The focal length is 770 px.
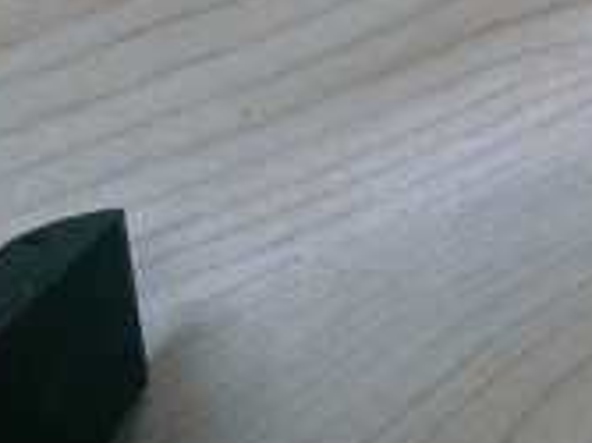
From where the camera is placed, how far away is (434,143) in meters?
0.148

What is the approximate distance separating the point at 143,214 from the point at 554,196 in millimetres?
77

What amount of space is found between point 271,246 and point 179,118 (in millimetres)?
34

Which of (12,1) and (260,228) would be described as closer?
(260,228)

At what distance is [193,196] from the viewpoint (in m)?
0.150

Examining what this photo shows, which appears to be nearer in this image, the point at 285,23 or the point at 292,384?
the point at 292,384

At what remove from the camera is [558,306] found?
13.2cm

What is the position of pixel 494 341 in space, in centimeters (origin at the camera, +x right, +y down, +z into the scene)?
(3.5, 2.1, 13.1)

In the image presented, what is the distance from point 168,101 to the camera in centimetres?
16.0

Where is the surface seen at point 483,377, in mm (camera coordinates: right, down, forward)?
(32, 27, 129)

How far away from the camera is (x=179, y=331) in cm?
13.8

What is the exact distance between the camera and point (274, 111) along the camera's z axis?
0.156m

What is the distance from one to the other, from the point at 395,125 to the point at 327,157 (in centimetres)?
1.5

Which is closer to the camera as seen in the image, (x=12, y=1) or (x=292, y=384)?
(x=292, y=384)

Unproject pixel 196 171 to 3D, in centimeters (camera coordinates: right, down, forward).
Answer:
(-1.8, -0.9, 15.2)

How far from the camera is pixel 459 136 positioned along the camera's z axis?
148 mm

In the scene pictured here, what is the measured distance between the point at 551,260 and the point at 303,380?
0.162 feet

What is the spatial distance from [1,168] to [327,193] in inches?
2.48

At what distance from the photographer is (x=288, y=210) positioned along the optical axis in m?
0.146

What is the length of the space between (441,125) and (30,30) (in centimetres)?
9.0

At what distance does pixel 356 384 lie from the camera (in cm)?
13.1
